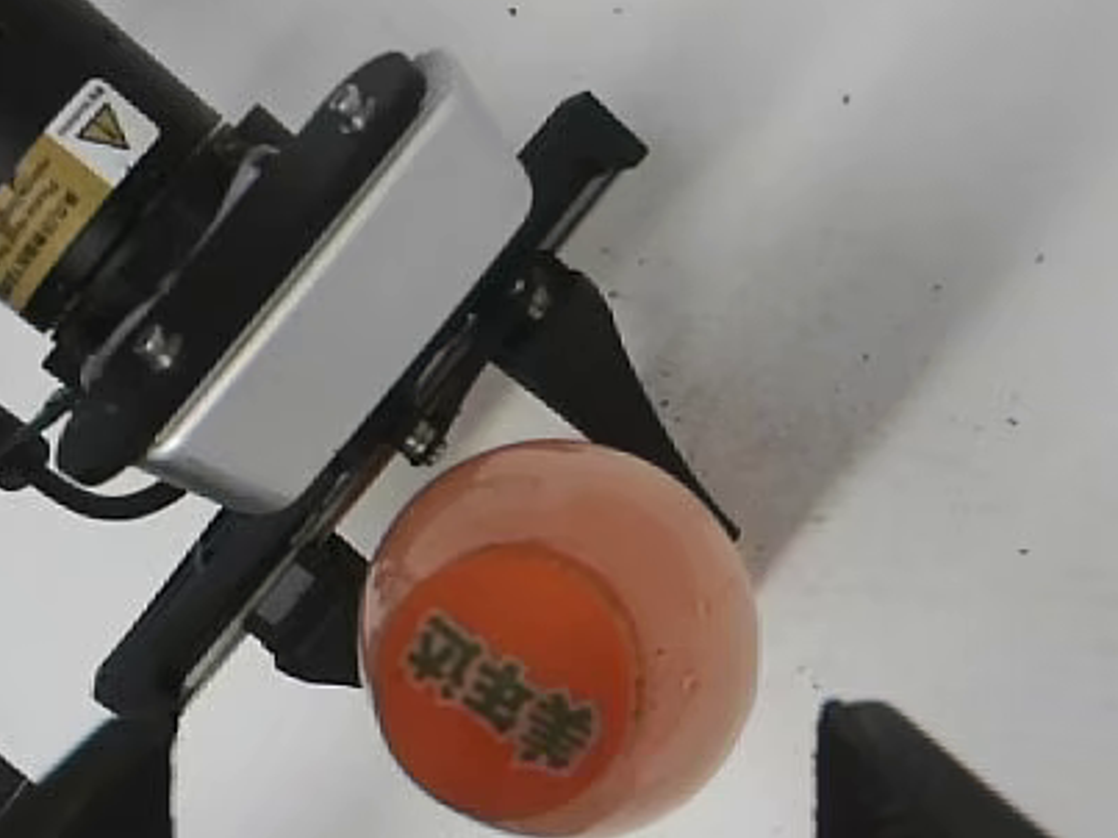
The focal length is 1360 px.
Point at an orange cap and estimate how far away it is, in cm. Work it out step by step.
Position in the image: (506, 661)
Opposite edges: (388, 743), (629, 623)
Size in pixels = sqrt((629 - 388)^2 + (743 - 623)^2) = 269 px
Physical size: about 2.9 cm
Depth = focal length * physical size / size in pixels = 1360 * 2.9 / 269 = 14.7 cm
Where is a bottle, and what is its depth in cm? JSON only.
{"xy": [561, 647], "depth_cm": 14.4}
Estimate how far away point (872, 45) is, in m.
0.37
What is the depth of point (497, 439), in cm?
38.7
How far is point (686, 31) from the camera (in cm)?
38.2
